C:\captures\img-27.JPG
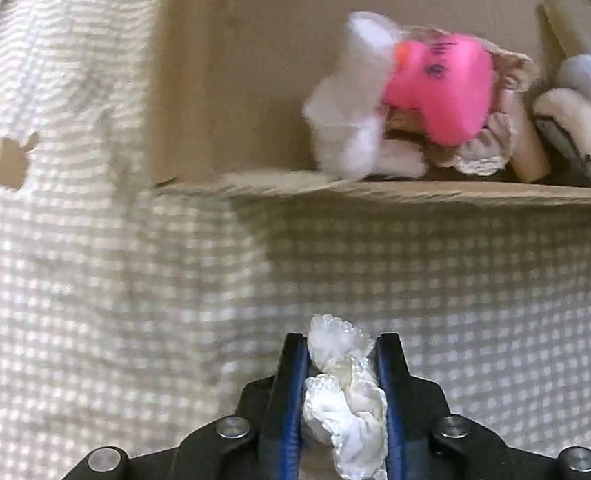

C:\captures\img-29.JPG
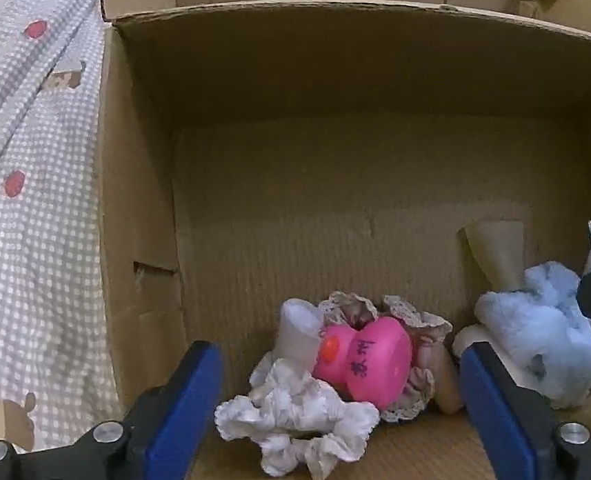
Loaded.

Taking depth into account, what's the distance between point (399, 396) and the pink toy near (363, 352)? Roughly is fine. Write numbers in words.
five centimetres
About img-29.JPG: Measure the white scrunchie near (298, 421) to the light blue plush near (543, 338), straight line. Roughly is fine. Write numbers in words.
twelve centimetres
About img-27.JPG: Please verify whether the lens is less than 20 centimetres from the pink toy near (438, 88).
yes
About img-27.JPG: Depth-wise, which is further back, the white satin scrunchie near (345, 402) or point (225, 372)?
point (225, 372)
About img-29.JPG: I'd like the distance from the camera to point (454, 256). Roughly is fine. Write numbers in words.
twenty-three centimetres
